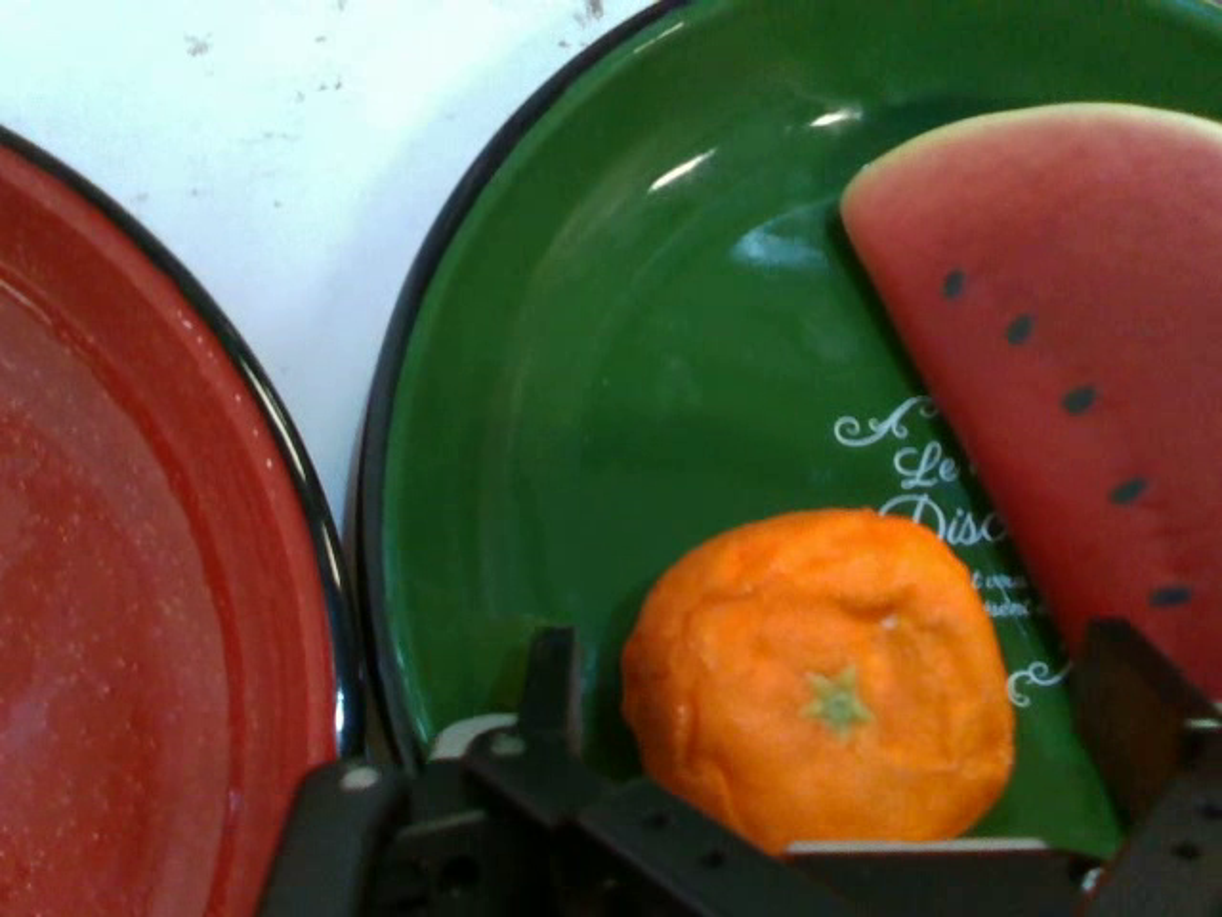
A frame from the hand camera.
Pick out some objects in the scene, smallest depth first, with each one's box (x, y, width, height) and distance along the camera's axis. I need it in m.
- red plate: [0, 134, 359, 783], 0.204 m
- red watermelon slice: [842, 103, 380, 594], 0.211 m
- green plate: [361, 0, 861, 854], 0.227 m

